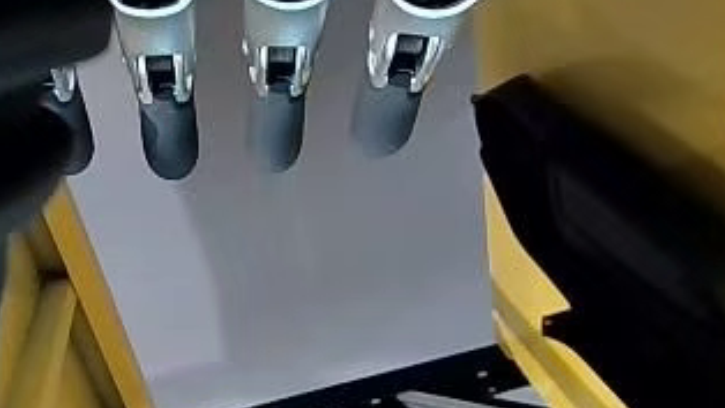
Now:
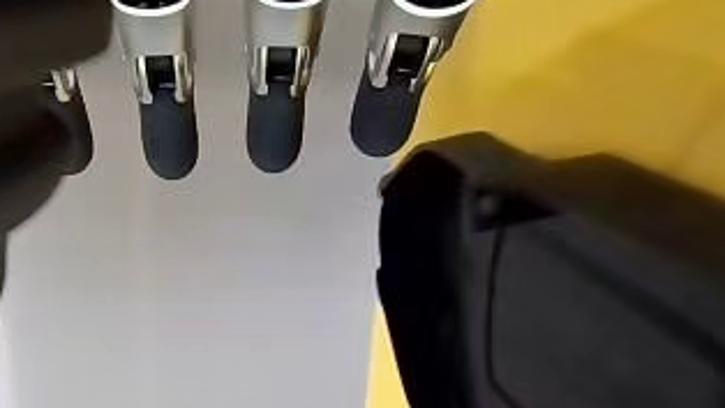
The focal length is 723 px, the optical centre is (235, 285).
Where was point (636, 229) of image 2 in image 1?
[620, 141]
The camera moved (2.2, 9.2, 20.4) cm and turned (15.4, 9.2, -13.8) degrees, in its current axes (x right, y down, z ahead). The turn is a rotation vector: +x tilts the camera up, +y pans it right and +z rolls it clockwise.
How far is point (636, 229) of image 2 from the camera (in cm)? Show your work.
Same point in image 1: (620, 141)
Lens distortion: small
With the camera's turn undone = (620, 141) rotated by (-15.4, -9.2, 13.8) degrees = (480, 415)
Disparity in y = 415 - 229 = 186 px
Pixels from centre = 415 - 285 = 130 px
Depth = (focal length * move down - pixels from centre * move ahead) / disparity = (723 * 9.2 - 130 * 20.4) / 186 = (6651.6 - 2652) / 186 = 3999.6 / 186 = 21.5 cm
